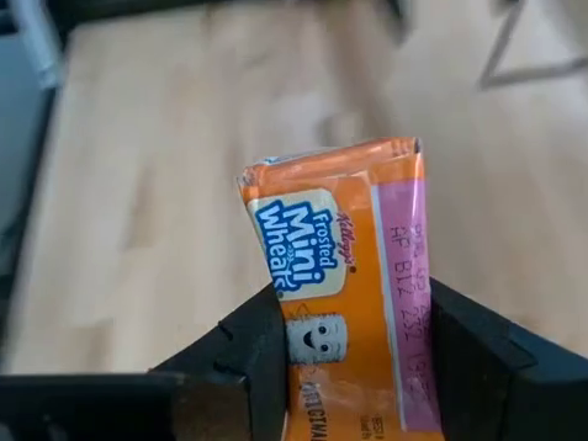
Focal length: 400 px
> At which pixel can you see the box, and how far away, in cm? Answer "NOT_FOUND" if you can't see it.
(342, 295), 8.2 cm
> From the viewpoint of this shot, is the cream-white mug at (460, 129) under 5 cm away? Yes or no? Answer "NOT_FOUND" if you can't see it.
NOT_FOUND
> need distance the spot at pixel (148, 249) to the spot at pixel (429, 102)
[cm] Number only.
34.3
